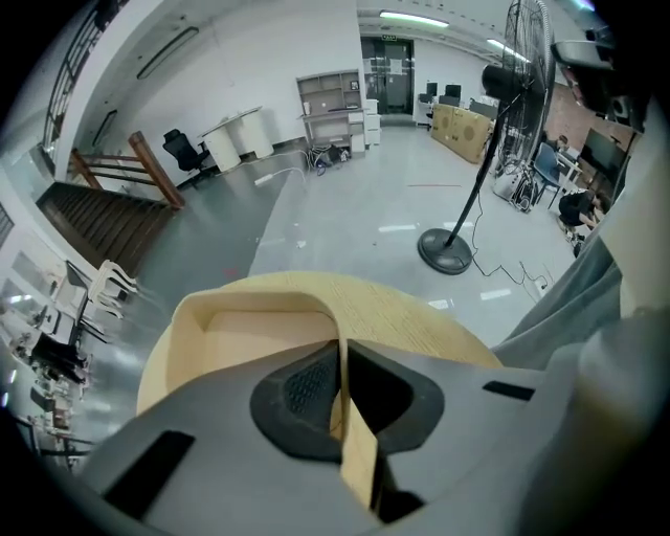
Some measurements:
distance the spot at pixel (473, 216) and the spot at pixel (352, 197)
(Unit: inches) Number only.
49.4
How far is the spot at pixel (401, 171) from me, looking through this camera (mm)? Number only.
1848
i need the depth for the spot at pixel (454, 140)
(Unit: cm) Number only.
212.4
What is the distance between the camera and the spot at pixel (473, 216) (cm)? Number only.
123.2
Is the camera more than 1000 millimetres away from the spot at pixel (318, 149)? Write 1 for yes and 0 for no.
1
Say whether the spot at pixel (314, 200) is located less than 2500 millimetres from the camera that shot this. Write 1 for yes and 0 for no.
1
